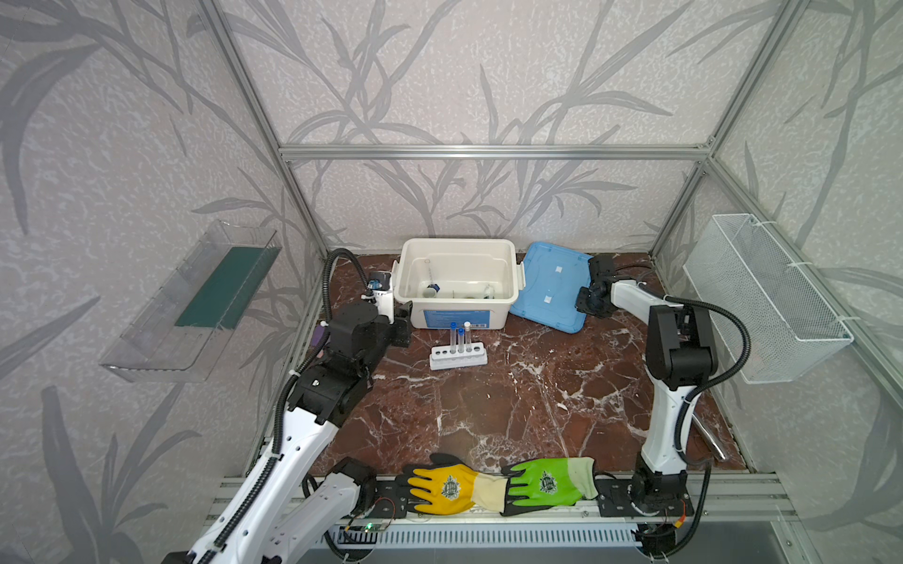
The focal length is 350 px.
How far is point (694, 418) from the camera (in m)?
0.851
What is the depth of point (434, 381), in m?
0.941
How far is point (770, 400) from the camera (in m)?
0.804
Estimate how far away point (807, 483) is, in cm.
72.1
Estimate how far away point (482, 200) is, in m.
1.134
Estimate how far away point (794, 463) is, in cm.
74.6
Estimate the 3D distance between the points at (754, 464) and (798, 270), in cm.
49.8
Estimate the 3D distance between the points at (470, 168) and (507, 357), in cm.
57.1
